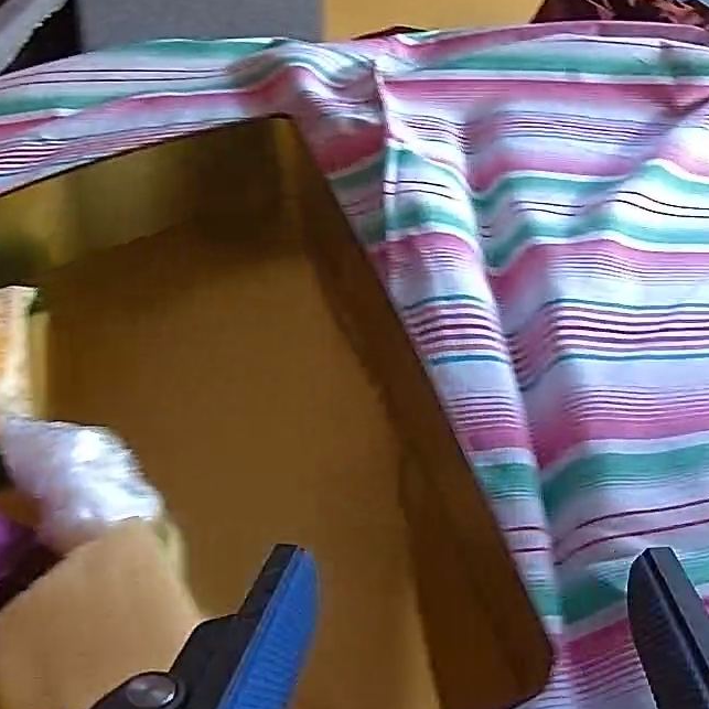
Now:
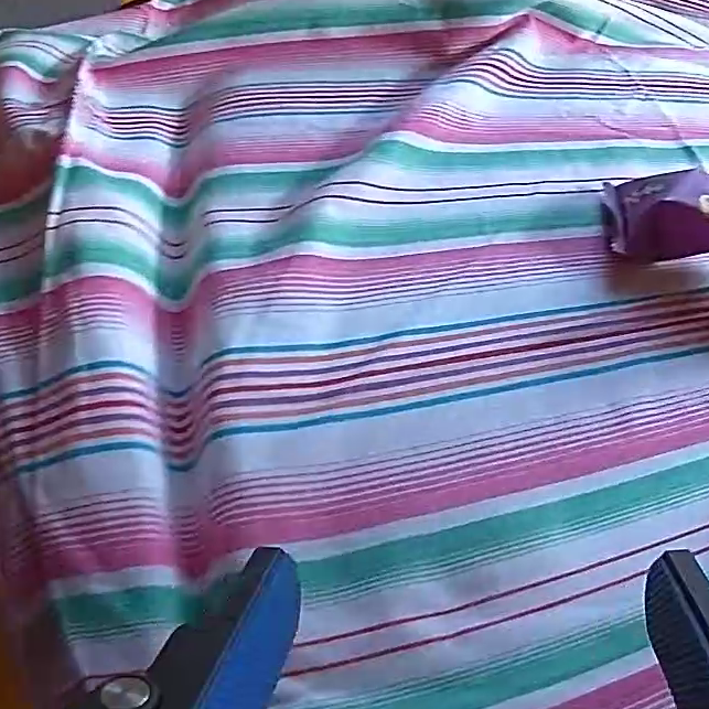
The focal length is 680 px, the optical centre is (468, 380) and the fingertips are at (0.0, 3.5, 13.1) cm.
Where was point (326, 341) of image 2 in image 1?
[634, 303]
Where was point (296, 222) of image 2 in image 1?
[596, 216]
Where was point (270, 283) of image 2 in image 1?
[586, 257]
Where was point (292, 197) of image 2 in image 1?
[585, 199]
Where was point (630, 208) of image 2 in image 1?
out of view
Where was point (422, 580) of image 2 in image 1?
out of view
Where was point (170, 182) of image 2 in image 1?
[470, 178]
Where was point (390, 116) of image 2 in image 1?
[648, 148]
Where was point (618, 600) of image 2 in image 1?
out of view
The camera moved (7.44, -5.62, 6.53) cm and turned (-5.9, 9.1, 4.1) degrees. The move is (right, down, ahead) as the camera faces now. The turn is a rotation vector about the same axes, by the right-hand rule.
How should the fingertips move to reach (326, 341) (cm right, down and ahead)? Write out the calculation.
Same point in image 1: (634, 303)
Lens distortion: small
Without the rotation = (634, 303) rotated by (5.9, -9.1, -4.1) degrees = (517, 226)
Shift in x = 517 - 326 = 191 px
Pixels from centre = 517 - 468 = 49 px
Depth = (focal length * move right - pixels from centre * move ahead) / shift = (680 * 7.44 - 49 * 6.53) / 191 = (5059.2 - 319.97) / 191 = 4739.23 / 191 = 24.8 cm
Right of the camera = (x - centre x) * depth / focal length = (326 - 468) * 24.8 / 680 = -5.2 cm
Down from the camera = (y - centre y) * depth / focal length = (341 - 380) * 24.8 / 680 = -1.4 cm
From the fingertips = (right, down, depth) - fingertips = (-5.2, -1.4, 24.8) - (0.0, 3.5, 13.1) = (-5.2, -4.9, 11.7) cm
Between the fingers? no
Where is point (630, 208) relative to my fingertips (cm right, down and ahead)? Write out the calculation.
Same point in image 1: out of view, so can't triangulate
Estimated depth ≈ 29.7 cm
Right of the camera ≈ 7.4 cm
Down from the camera ≈ -7.9 cm
From the fingertips = (right, down, depth) - fingertips = (7.4, -7.9, 29.7) - (0.0, 3.5, 13.1) = (7.4, -11.4, 16.6) cm
Between the fingers? no
